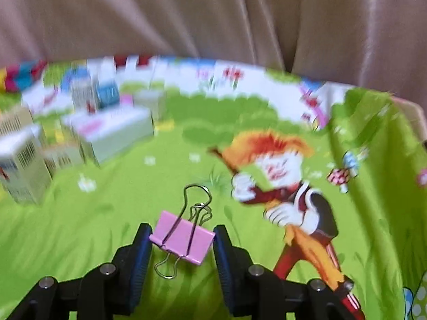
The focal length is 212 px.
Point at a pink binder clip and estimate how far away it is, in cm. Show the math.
Pixel: (184, 240)
Opposite edges: (158, 219), (210, 246)
Span in pixels = √((210 − 158)² + (246 − 219)²) = 59 px
Physical span ≈ 3.2 cm
Distance from the camera = focal length × physical span ÷ span in pixels = 212 × 3.2 ÷ 59 = 11.5 cm
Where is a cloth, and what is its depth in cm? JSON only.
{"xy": [110, 221], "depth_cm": 17.4}
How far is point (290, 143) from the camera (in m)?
0.260
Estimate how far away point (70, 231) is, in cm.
16.4
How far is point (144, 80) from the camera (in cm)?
41.9
